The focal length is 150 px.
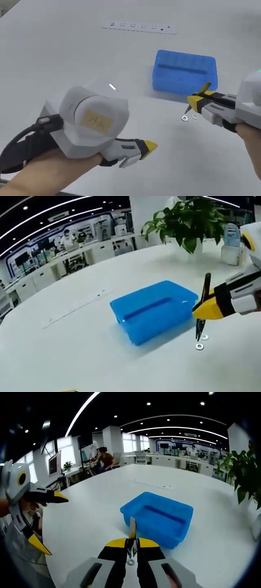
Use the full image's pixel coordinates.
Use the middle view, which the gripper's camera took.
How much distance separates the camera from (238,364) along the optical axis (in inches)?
6.74

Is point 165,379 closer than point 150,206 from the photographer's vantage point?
Yes

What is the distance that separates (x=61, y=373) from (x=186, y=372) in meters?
0.250

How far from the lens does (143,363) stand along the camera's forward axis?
0.233 m

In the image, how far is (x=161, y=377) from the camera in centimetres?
19.9

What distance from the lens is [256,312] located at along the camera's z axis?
0.857 feet

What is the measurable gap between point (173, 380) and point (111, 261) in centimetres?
86.8

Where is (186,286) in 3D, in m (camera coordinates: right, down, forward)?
(0.178, -0.027, 0.440)

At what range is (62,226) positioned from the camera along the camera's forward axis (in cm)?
406.8

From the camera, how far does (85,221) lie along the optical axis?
4.367 m

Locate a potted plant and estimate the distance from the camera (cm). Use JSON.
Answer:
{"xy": [189, 220], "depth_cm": 47.4}

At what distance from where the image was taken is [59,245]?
166.67 inches

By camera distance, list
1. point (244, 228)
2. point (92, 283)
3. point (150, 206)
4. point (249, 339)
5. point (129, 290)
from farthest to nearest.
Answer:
point (150, 206) > point (92, 283) > point (129, 290) > point (249, 339) > point (244, 228)

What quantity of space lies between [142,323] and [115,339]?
85 mm

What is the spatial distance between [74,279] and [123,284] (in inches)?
15.27

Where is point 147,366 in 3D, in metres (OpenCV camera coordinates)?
(0.025, 0.123, 0.225)

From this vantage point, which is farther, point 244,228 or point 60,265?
point 60,265

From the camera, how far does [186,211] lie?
1.628 feet
